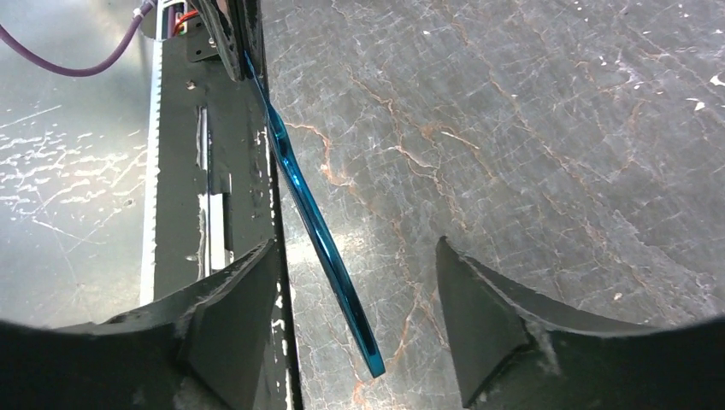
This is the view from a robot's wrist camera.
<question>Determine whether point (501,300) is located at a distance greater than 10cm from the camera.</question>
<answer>no</answer>
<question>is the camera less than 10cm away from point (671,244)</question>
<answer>no</answer>
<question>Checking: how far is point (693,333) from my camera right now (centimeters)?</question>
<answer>Around 3.8cm.</answer>
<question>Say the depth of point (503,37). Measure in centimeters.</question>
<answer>The camera is 32.7cm from point (503,37).</answer>
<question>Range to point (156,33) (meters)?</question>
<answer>About 0.425m from the camera.</answer>
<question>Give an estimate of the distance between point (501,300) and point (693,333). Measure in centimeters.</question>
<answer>I get 4.7cm.</answer>
